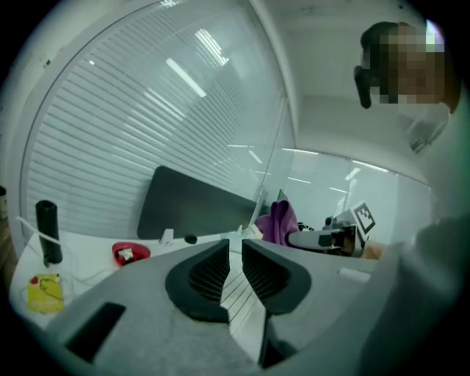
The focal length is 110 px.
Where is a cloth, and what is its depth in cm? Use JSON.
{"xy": [279, 219], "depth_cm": 18.5}
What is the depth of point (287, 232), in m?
0.177
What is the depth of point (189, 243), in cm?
40.7
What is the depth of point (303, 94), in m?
2.146
